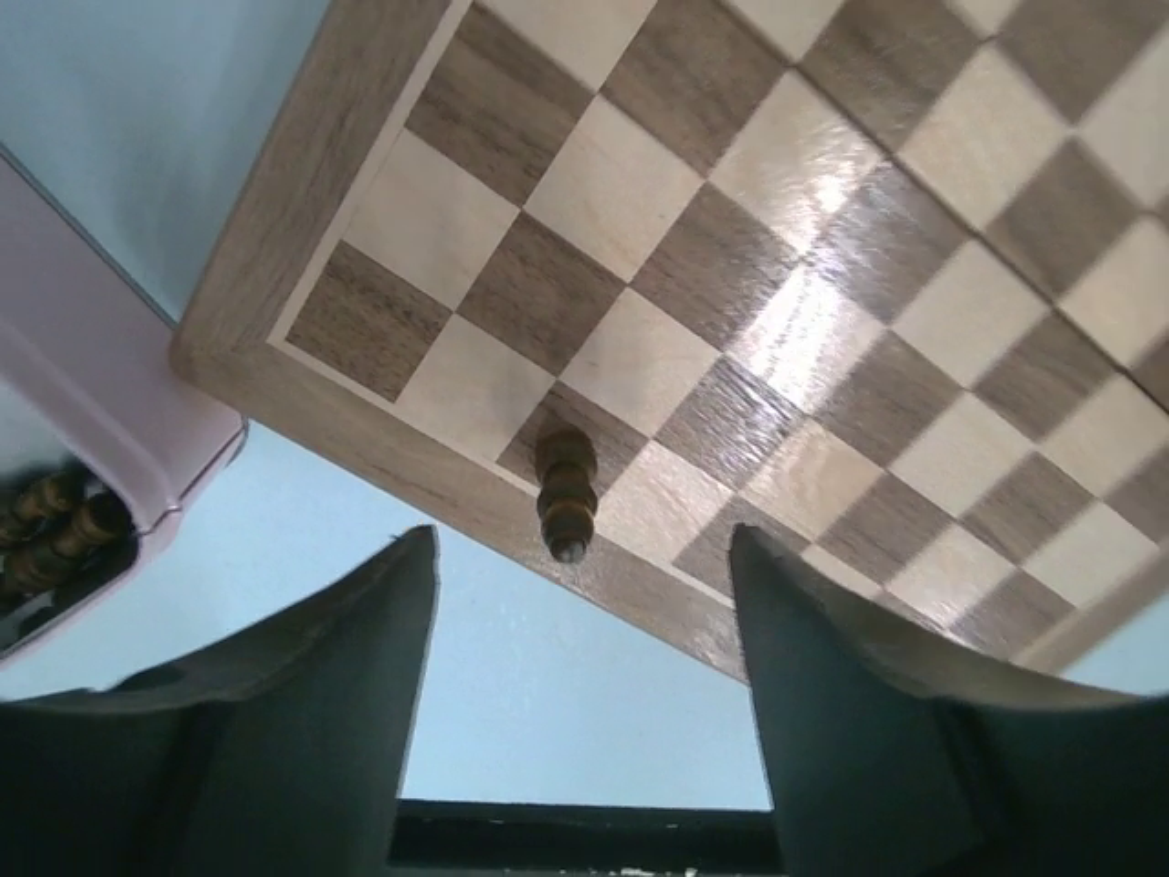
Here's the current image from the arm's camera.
After spinning the image half a turn, is the chequered wooden board seen at 826,256 on the left-hand side?
Yes
Which vertical edge of the picture, left or right, is nearest to the chequered wooden board seen at 826,256?
Right
